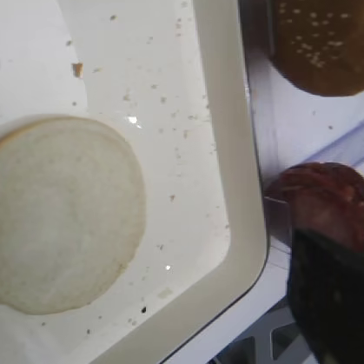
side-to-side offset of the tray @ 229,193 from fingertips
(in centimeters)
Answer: Right by 7 cm
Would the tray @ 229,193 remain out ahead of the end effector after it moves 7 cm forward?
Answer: Yes
